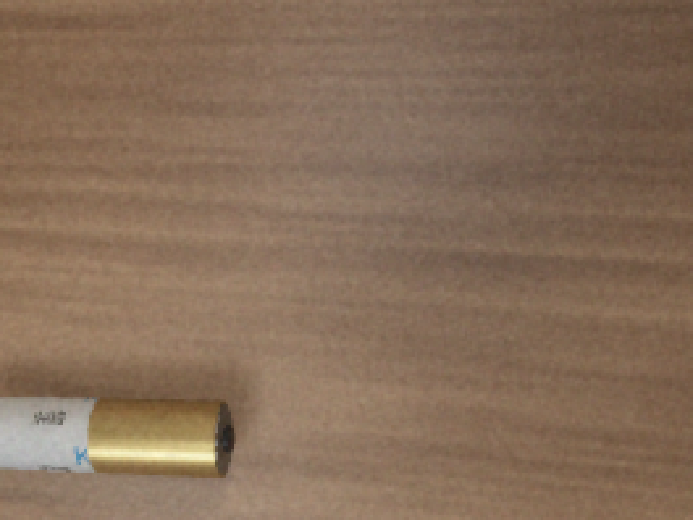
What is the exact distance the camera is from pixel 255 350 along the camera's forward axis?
0.608 ft

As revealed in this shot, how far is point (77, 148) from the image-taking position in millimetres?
182

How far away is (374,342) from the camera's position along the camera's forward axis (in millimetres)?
183

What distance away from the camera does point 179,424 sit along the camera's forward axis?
0.578 ft

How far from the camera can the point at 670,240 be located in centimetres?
17.5

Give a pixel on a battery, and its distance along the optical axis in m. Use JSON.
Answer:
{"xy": [103, 434], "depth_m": 0.177}

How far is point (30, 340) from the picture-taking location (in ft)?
0.62

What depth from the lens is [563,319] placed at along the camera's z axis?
0.18m
